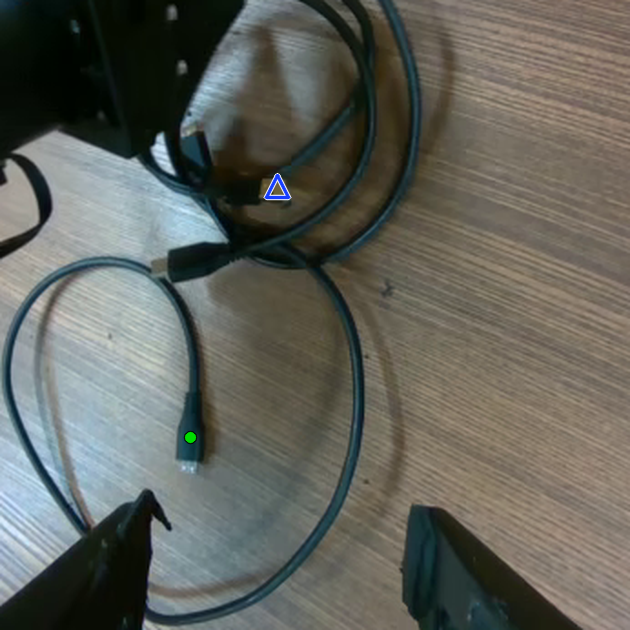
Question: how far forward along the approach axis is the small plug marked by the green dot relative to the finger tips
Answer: About 20.3 cm

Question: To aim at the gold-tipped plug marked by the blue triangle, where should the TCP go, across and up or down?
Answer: Left 0.6 cm, up 0.3 cm

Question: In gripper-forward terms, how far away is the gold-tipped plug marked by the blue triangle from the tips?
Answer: About 24.5 cm

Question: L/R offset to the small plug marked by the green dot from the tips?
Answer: Left 5.5 cm

